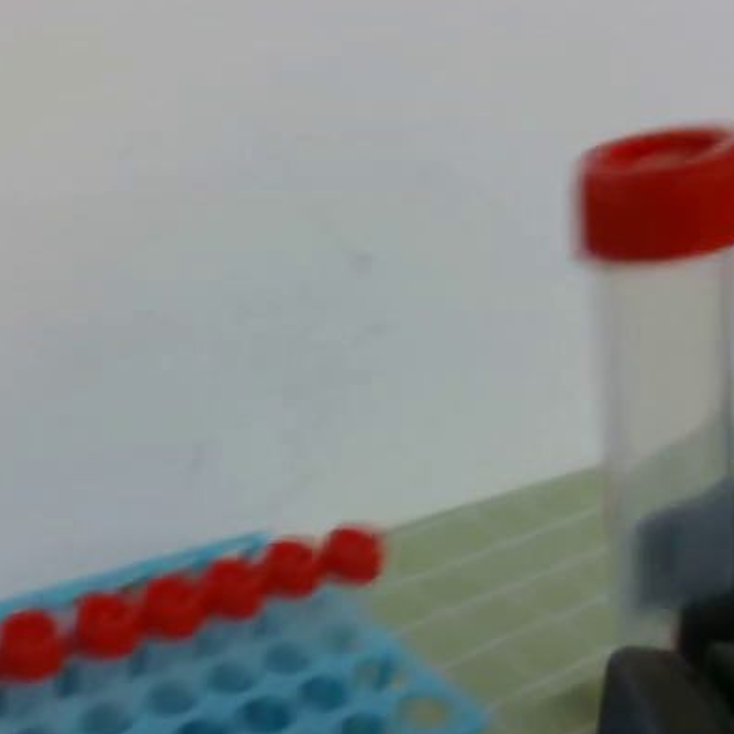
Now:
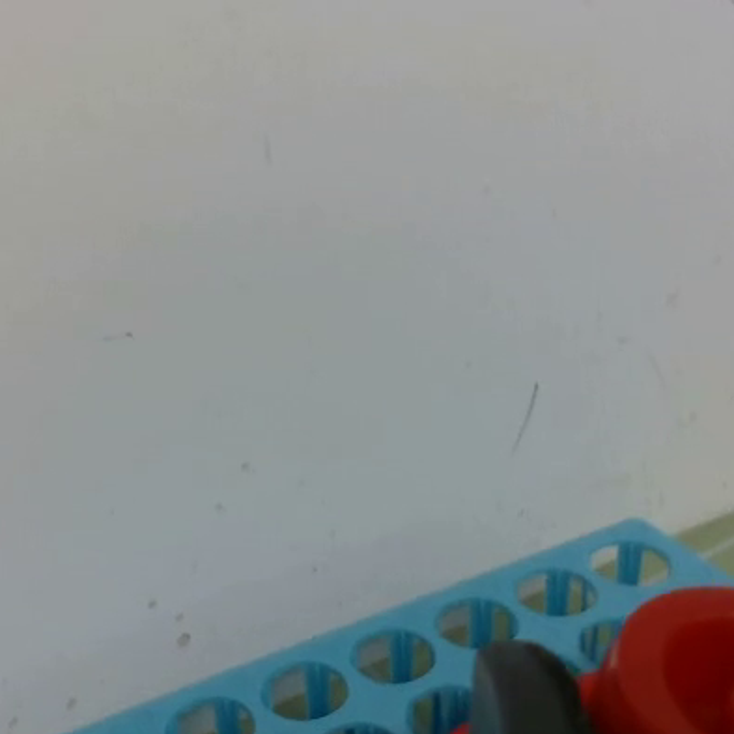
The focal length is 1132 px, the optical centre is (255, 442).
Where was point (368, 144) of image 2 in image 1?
[87, 281]
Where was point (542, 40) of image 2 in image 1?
[195, 230]
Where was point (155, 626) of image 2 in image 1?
out of view
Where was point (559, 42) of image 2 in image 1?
[206, 231]
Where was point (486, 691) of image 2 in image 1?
on the gripper
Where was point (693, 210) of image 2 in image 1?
[301, 336]
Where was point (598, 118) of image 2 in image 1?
[234, 277]
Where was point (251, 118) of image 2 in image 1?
[14, 261]
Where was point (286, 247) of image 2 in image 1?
[34, 337]
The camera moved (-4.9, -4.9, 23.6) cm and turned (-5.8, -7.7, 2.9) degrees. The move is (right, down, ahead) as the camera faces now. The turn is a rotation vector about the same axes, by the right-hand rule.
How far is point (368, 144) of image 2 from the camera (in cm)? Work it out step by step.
In image 1: (87, 281)
Lens distortion: small
Corrected for the turn = (87, 281) rotated by (5.8, 7.7, -2.9) degrees = (228, 169)
Parallax in x = 228 - 368 = -140 px
Pixels from centre = 228 - 255 = -27 px
Depth = (focal length * move right - pixels from centre * move ahead) / parallax = (1132 * (-4.9) - (-27) * 23.6) / (-140) = (-5546.8 - (-637.2)) / (-140) = -4909.6 / (-140) = 35.1 cm
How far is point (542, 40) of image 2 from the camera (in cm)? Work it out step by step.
In image 1: (195, 230)
Lens distortion: small
Corrected for the turn = (195, 230) rotated by (5.8, 7.7, -2.9) degrees = (334, 108)
Parallax in x = 334 - 542 = -208 px
Pixels from centre = 334 - 255 = 79 px
Depth = (focal length * move right - pixels from centre * move ahead) / parallax = (1132 * (-4.9) - 79 * 23.6) / (-208) = (-5546.8 - 1864.4) / (-208) = -7411.2 / (-208) = 35.6 cm
